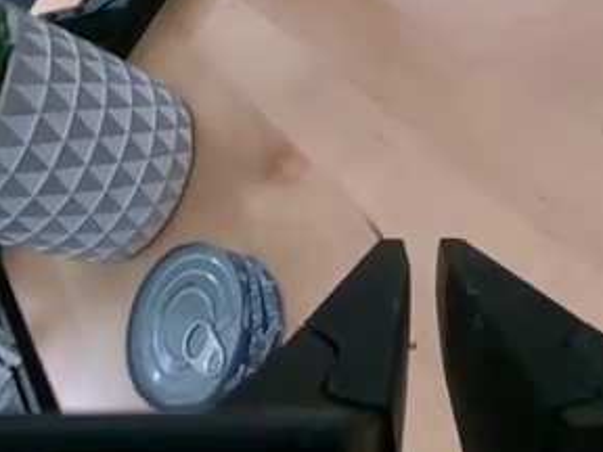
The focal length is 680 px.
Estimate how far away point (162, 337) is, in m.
0.353
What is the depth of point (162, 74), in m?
0.490
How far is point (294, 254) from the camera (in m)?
0.363
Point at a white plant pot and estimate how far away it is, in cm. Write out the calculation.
Location: (76, 176)
Edges: (32, 248), (116, 56)
Span in the image = √((116 - 32)² + (248 - 56)²) = 210 px
True span ≈ 12.1 cm
Distance from the camera = focal length · true span / span in the image = 680 · 12.1 / 210 = 39.2 cm
